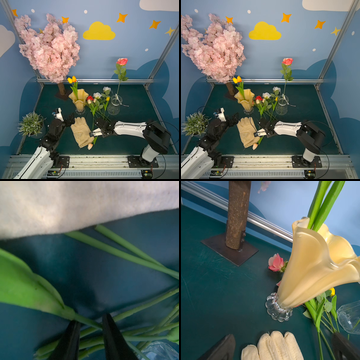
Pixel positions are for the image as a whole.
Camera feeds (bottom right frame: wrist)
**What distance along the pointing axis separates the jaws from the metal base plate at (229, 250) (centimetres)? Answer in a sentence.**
The approach depth from the fingertips to the metal base plate at (229, 250) is about 28.1 centimetres.

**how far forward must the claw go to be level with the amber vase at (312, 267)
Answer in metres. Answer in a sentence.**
The approach-axis offset between the TCP and the amber vase at (312, 267) is 0.076 metres.

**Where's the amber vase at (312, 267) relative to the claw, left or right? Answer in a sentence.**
In the photo, the amber vase at (312, 267) is found to the right of the gripper.

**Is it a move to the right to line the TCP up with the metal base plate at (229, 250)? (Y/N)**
N

